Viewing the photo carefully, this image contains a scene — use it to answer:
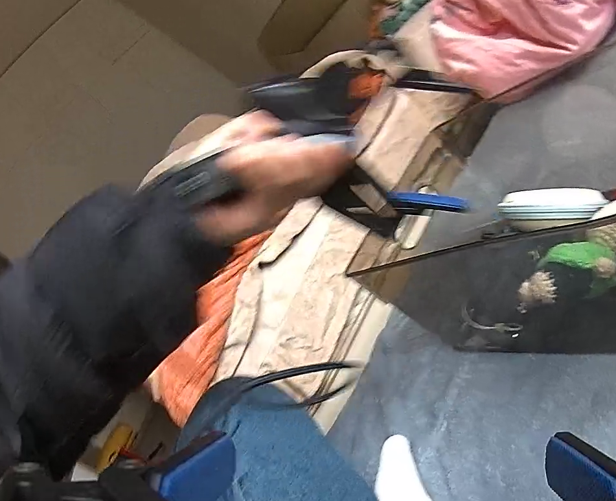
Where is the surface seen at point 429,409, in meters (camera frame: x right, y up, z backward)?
(0.117, -0.154, -0.436)

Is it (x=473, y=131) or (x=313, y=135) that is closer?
(x=313, y=135)

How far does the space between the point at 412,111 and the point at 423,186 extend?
708mm

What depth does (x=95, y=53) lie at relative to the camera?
3.344 metres

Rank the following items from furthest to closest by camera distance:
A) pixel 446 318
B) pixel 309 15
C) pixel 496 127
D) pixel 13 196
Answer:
pixel 13 196, pixel 309 15, pixel 496 127, pixel 446 318

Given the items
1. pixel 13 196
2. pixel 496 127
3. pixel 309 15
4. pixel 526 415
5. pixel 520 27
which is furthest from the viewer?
pixel 13 196

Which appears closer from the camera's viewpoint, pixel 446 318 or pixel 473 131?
pixel 446 318

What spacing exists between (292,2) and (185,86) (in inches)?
54.50

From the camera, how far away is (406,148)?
1.107m

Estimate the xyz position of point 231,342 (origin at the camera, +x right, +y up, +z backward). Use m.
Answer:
(-0.143, -0.166, -0.865)

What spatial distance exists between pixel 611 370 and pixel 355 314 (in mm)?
705

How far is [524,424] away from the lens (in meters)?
0.325

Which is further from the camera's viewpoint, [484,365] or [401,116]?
[401,116]

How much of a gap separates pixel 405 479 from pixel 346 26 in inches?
98.36

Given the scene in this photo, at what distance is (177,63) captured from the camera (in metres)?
3.566

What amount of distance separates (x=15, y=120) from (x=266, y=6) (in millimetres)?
2029

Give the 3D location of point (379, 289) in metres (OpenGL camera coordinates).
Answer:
(0.063, -0.034, -0.422)

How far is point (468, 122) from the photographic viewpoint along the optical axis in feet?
1.577

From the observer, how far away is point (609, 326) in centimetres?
26.5

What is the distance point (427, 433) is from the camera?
41.5cm

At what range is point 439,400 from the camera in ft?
1.421

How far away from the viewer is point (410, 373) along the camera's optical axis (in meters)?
0.497

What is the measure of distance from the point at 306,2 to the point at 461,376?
252.2 centimetres
